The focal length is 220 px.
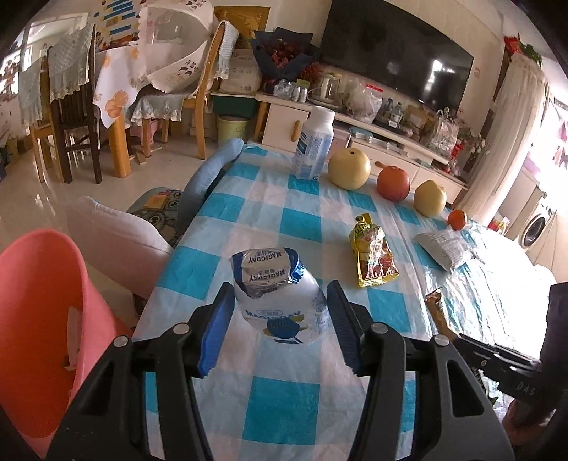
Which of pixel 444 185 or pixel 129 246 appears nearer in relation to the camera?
pixel 129 246

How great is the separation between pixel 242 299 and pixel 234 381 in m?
0.09

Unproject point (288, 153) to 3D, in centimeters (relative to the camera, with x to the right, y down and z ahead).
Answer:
(4.7, -50.8, 135.1)

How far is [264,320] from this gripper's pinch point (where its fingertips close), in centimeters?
3.2

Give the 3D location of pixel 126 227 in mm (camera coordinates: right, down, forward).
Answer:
(-179, -4, 207)

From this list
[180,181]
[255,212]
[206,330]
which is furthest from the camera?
[180,181]

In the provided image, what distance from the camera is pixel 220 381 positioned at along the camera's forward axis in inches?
5.26

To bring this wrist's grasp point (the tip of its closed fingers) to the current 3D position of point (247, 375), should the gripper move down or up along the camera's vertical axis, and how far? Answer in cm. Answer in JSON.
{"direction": "down", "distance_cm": 7.8}

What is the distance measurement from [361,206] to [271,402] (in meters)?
0.33

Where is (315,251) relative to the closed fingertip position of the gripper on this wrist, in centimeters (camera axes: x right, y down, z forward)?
(4.2, -1.1, 13.0)

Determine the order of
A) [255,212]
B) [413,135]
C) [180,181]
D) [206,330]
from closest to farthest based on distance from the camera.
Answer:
[206,330] → [255,212] → [180,181] → [413,135]

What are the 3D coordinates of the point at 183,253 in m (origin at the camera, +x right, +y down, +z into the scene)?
(-0.104, 0.023, 0.216)

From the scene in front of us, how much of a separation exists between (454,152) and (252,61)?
1.62 m

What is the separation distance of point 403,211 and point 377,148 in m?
1.09

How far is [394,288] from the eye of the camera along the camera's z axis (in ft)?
0.79

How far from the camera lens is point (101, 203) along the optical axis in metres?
0.84

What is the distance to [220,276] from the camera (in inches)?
8.17

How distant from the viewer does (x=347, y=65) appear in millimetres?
1123

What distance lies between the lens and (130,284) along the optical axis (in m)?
0.24

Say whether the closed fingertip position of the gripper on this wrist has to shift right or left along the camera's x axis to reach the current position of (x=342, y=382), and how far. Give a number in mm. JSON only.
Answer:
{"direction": "right", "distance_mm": 53}

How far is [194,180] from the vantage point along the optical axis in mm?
314

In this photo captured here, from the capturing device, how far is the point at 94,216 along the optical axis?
205 millimetres

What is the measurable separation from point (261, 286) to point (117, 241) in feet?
0.71

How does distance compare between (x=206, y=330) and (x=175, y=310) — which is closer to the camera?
(x=206, y=330)

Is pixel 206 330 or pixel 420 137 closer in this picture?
pixel 206 330

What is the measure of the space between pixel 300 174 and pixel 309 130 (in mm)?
83

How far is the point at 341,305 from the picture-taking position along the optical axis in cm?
9.3
